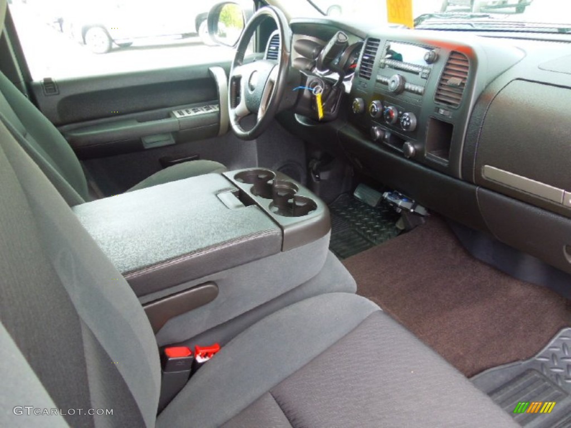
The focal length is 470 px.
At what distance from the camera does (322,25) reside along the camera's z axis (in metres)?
1.69

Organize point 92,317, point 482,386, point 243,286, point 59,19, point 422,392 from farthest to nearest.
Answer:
point 59,19 > point 482,386 > point 243,286 > point 422,392 > point 92,317

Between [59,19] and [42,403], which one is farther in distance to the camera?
[59,19]

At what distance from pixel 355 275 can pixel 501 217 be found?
2.15 feet

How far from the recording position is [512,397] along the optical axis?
128 centimetres

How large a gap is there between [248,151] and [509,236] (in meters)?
1.24

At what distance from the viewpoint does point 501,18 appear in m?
1.51

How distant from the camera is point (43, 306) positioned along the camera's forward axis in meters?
0.42

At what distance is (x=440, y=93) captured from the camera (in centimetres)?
129

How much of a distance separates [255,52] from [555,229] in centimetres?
149

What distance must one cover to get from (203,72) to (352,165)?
2.48 feet

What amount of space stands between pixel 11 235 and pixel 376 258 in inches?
63.0

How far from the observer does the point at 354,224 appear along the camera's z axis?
2.09m

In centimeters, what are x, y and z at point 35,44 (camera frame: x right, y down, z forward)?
(-94, -64, 179)

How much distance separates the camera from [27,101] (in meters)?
1.28

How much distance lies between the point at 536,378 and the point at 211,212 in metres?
1.05

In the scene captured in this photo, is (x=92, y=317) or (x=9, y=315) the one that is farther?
(x=92, y=317)

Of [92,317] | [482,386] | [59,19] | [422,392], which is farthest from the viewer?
[59,19]

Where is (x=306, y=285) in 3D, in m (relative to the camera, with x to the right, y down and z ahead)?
(0.05, 0.15, 1.02)

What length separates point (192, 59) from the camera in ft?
6.81

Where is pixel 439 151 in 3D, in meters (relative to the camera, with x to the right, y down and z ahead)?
(0.45, -0.18, 1.38)

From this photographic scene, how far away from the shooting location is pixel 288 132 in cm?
222

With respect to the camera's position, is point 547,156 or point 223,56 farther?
point 223,56
